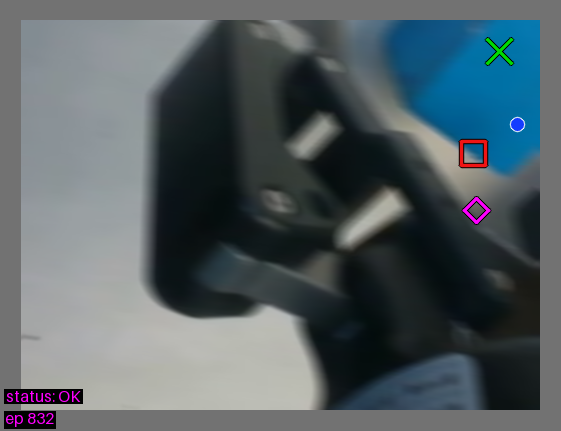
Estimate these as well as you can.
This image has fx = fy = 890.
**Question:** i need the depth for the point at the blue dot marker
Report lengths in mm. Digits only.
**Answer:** 288

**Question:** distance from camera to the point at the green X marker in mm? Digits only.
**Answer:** 271

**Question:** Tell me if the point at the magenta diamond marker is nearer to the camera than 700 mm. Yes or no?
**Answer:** yes

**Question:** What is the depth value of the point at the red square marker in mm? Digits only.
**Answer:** 296

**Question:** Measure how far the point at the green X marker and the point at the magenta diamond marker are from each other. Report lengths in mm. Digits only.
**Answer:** 113

